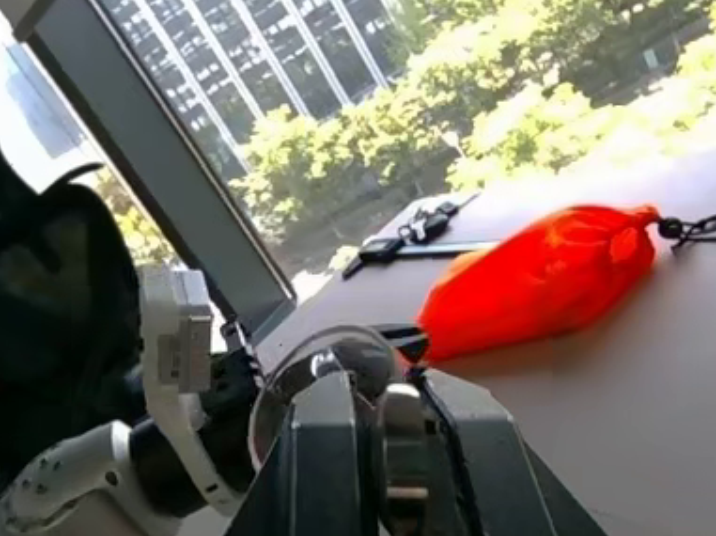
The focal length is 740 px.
(1) Between point (410, 269) and point (544, 256), how far is it?
(A) 3.1 cm
(B) 6.4 cm
(C) 26.8 cm
(D) 13.1 cm
Solution: (C) 26.8 cm
(2) Does the gap between the lens and point (371, 258) exceed 70 cm?
(A) Yes
(B) No
Solution: (A) Yes
(3) In this image, which is closer: point (500, 525) or point (544, 256)?
(A) point (500, 525)
(B) point (544, 256)
Solution: (A) point (500, 525)
